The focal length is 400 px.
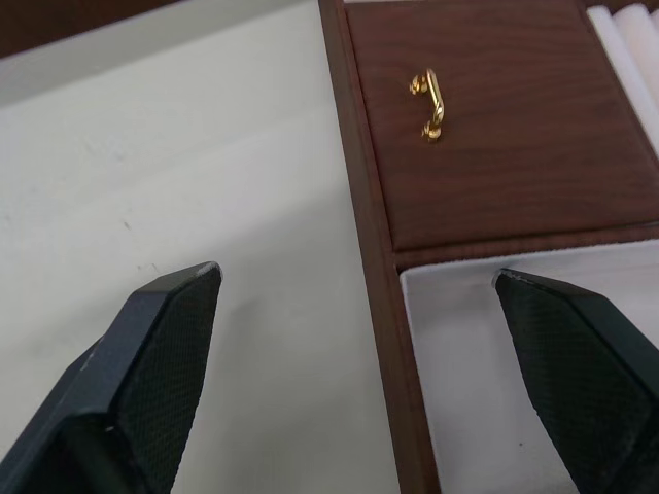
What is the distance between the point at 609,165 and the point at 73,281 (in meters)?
0.147

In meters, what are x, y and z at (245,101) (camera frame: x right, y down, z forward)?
(-0.029, -0.052, 0.141)

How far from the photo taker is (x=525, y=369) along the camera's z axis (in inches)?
3.55

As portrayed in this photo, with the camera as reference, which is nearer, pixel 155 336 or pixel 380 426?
pixel 155 336

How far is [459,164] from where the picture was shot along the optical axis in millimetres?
100

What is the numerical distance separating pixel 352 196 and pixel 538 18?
0.249ft

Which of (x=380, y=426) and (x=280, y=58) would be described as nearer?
(x=380, y=426)

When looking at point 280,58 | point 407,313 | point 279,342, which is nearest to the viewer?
point 407,313

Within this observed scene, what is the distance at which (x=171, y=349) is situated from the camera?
69mm

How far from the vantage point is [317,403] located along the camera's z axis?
0.338 feet

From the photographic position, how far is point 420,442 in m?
0.075

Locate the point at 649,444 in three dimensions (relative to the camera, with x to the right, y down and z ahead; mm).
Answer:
(47, 28, 57)

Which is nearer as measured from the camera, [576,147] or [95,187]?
[576,147]

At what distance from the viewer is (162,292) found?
7.3 centimetres

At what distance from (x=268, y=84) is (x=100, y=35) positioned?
0.066 meters

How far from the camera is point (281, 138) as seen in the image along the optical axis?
0.137m

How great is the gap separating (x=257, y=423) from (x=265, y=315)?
2.8cm

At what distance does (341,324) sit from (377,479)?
0.039 m

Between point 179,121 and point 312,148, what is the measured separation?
0.046 metres

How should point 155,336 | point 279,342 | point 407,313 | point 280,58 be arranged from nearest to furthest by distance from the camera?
1. point 155,336
2. point 407,313
3. point 279,342
4. point 280,58

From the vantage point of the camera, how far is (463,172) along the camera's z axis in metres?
0.099

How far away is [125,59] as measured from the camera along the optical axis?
14.4 centimetres

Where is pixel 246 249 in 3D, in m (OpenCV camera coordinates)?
(-0.024, 0.000, 0.121)
